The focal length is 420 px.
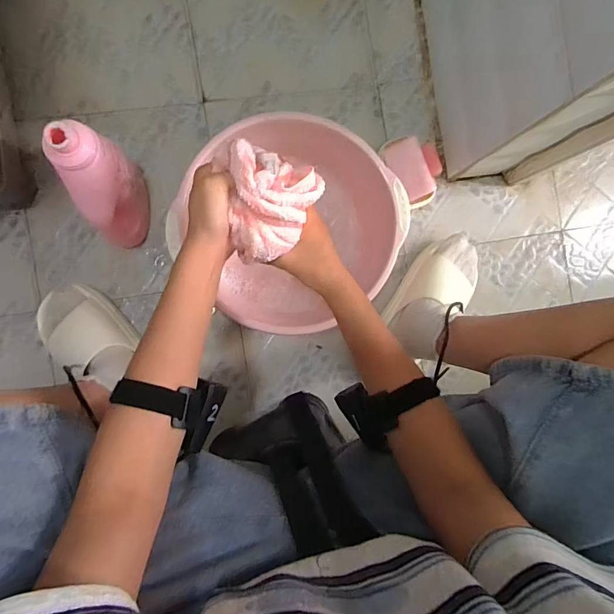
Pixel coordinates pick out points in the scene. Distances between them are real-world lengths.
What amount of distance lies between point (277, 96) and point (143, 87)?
0.721 feet

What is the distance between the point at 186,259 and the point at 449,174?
1.762ft

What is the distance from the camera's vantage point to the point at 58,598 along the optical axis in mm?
227

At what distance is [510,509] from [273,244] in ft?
1.012

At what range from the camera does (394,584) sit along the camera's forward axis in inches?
11.20

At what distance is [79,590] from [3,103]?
648 millimetres

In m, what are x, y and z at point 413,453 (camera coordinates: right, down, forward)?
(0.097, 0.133, 0.379)

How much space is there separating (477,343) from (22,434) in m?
0.466

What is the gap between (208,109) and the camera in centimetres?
69.4

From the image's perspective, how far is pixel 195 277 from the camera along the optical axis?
0.390 metres

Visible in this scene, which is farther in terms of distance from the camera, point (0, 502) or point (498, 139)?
point (498, 139)

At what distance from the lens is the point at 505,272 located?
2.535 ft

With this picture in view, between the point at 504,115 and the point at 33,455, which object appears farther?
the point at 504,115

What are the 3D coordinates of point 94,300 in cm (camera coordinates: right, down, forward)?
(-32.2, -0.9, 62.8)

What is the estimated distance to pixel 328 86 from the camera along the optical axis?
720 mm

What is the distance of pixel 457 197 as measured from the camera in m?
0.749

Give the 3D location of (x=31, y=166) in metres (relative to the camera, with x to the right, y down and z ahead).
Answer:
(-0.427, -0.218, 0.643)

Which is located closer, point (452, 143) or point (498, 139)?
point (498, 139)

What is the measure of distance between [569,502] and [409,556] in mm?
128

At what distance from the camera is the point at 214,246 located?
39.9cm

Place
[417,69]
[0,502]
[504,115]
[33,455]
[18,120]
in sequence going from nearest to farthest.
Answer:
[0,502] < [33,455] < [504,115] < [18,120] < [417,69]

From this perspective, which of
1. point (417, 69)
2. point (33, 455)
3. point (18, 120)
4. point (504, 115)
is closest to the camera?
point (33, 455)

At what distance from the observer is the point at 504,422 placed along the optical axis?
0.349 m
